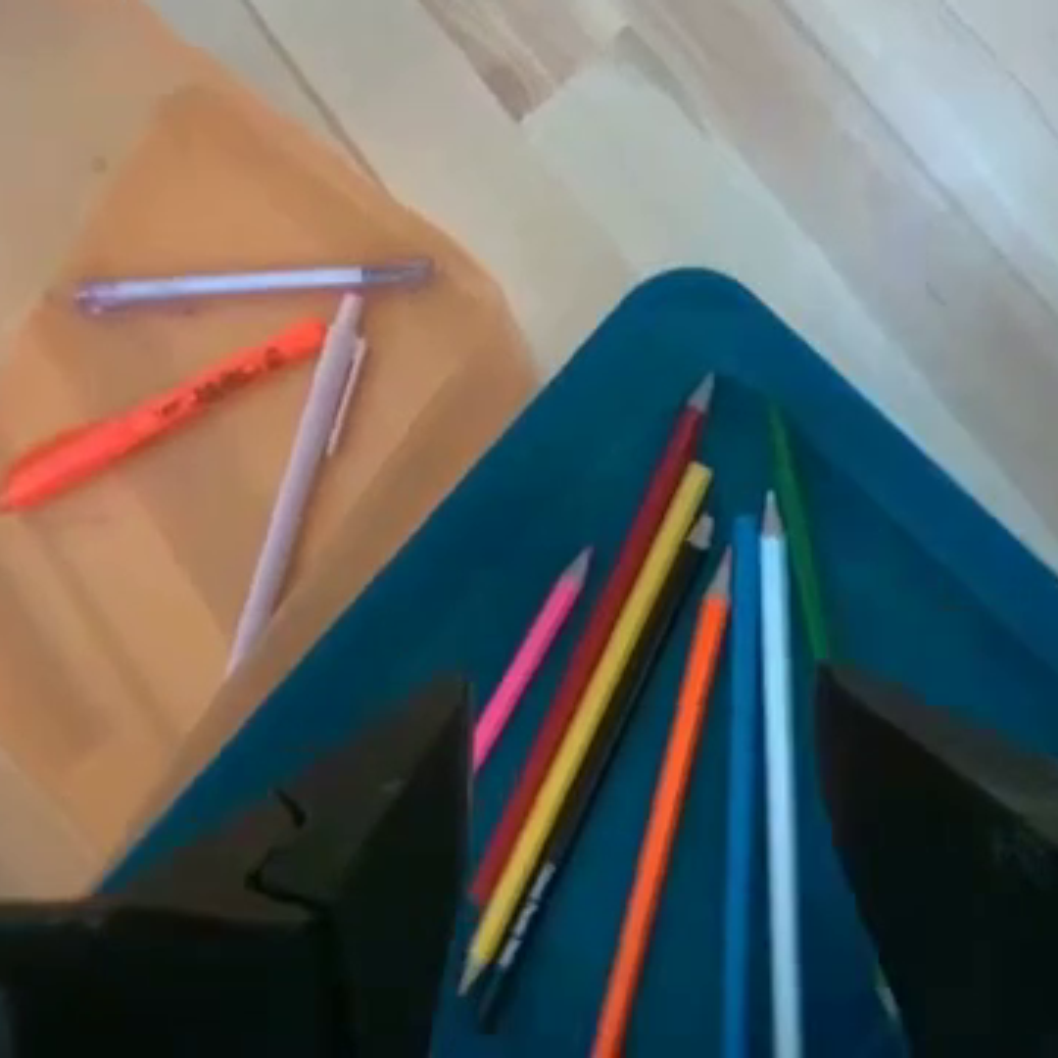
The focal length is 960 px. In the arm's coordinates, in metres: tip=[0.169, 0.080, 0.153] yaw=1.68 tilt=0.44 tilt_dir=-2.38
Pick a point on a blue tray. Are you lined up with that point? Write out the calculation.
Blue tray: at (956, 618)
Spot straight below the gripper: (747, 596)
Offset right in the image ≈ 0.055 m
Offset up in the image ≈ -0.005 m
Image right, in the arm's axes = (cos(yaw), sin(yaw)) = (cos(1.68), sin(1.68)) = (-0.109, 0.994)
Image up, in the arm's axes = (-sin(yaw), cos(yaw)) = (-0.994, -0.109)
Move = offset right * image right + offset up * image up = 0.055 * (-0.109, 0.994) + (-0.005) * (-0.994, -0.109) = (-0.001, 0.055) m
New position = tip + move = (0.169, 0.080) + (-0.001, 0.055) = (0.168, 0.135) m
Length of the move = sqrt((-0.001)^2 + 0.055^2) = 0.055 m
Lined up (within 0.02 m)? 0.055 >= 0.02, so no
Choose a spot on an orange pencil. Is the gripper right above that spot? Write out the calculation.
Orange pencil: at (697, 686)
Spot straight below the gripper: (747, 596)
Offset right in the image ≈ -0.014 m
Offset up in the image ≈ -0.026 m
Image right, in the arm's axes = (cos(yaw), sin(yaw)) = (cos(1.68), sin(1.68)) = (-0.109, 0.994)
Image up, in the arm's axes = (-sin(yaw), cos(yaw)) = (-0.994, -0.109)
Move = offset right * image right + offset up * image up = -0.014 * (-0.109, 0.994) + (-0.026) * (-0.994, -0.109) = (0.027, -0.011) m
New position = tip + move = (0.169, 0.080) + (0.027, -0.011) = (0.196, 0.069) m
Length of the move = sqrt(0.027^2 + (-0.011)^2) = 0.029 m
Lined up (within 0.02 m)? 0.029 >= 0.02, so no
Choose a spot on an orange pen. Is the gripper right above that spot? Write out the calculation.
Orange pen: at (83, 451)
Spot straight below the gripper: (747, 596)
Offset right in the image ≈ -0.224 m
Offset up in the image ≈ 0.044 m
Image right, in the arm's axes = (cos(yaw), sin(yaw)) = (cos(1.68), sin(1.68)) = (-0.109, 0.994)
Image up, in the arm's axes = (-sin(yaw), cos(yaw)) = (-0.994, -0.109)
Move = offset right * image right + offset up * image up = -0.224 * (-0.109, 0.994) + 0.044 * (-0.994, -0.109) = (-0.019, -0.227) m
New position = tip + move = (0.169, 0.080) + (-0.019, -0.227) = (0.150, -0.147) m
Length of the move = sqrt((-0.019)^2 + (-0.227)^2) = 0.228 m
Lined up (within 0.02 m)? 0.228 >= 0.02, so no
